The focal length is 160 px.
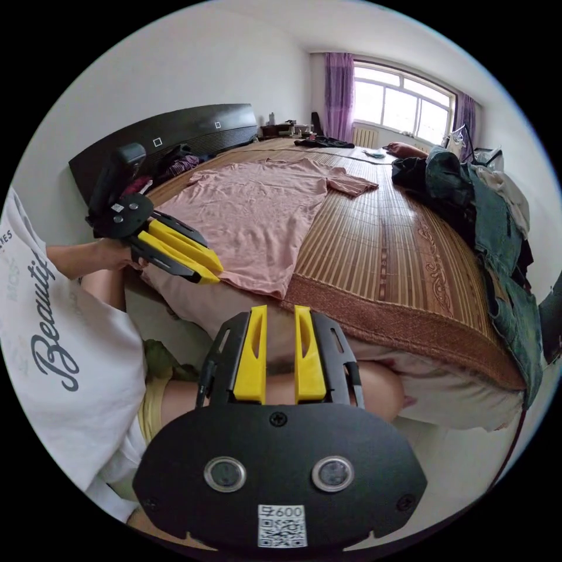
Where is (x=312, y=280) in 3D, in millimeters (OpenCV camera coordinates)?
(63, -17, 325)

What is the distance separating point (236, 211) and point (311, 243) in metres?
0.31

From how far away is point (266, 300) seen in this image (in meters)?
0.31

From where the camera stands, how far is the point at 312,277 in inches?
12.94

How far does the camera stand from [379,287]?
0.29 m

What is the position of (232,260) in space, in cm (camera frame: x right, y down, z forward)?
(-11.5, -6.6, 38.0)

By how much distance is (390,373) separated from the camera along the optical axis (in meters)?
0.21

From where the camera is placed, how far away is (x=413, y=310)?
0.24 meters

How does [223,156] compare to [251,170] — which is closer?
[251,170]

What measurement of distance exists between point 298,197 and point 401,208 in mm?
391

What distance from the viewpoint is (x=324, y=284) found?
1.037 ft

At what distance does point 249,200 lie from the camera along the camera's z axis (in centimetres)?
56.7

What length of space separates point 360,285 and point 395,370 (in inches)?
6.91

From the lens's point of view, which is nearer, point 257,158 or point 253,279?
point 253,279

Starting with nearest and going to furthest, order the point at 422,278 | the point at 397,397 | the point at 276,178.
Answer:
1. the point at 397,397
2. the point at 422,278
3. the point at 276,178

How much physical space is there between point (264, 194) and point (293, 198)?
0.408 ft

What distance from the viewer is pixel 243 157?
1.13 metres

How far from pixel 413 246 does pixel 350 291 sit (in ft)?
0.78

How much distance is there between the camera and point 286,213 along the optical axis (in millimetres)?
490

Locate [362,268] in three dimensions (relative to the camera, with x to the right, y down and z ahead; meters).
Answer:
(0.175, -0.042, 0.328)

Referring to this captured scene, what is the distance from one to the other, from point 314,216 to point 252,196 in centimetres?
28.1

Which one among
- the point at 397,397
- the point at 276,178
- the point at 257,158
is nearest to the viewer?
the point at 397,397

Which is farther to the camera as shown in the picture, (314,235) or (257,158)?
(257,158)
